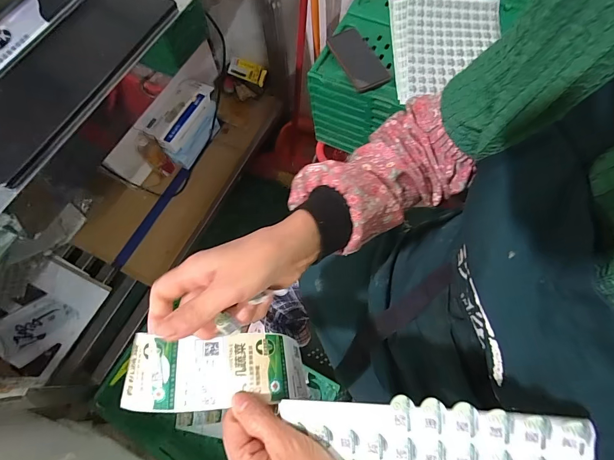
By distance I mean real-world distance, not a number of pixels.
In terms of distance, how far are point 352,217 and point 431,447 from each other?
0.184 meters

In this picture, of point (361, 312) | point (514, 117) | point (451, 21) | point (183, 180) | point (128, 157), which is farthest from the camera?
point (183, 180)

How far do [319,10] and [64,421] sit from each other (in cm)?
128.3

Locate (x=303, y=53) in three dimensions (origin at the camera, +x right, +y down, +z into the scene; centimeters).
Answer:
(-1.0, -51.7, 99.7)

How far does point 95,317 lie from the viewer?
1067mm

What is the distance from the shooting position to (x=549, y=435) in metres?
0.210

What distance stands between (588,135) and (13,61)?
718 millimetres

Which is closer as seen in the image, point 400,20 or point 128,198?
point 400,20

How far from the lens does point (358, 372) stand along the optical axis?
572 mm

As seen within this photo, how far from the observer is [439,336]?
1.346 ft

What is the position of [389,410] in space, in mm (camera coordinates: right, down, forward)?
(58, 128, 241)

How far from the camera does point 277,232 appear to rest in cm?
27.5

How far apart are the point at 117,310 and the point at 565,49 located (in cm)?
121.1

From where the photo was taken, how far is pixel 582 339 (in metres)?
0.227

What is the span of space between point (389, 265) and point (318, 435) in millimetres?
285

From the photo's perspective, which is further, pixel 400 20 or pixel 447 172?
pixel 400 20

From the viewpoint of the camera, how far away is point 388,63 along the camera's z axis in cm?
70.3

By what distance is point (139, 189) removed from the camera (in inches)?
47.45

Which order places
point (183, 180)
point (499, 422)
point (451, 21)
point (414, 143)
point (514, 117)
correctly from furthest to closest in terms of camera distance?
point (183, 180)
point (451, 21)
point (414, 143)
point (514, 117)
point (499, 422)

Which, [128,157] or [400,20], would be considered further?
[128,157]

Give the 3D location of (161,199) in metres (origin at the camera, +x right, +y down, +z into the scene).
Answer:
(-0.529, -0.110, 1.239)

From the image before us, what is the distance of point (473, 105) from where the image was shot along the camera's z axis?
0.288 metres

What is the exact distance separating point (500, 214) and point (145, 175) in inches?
46.60
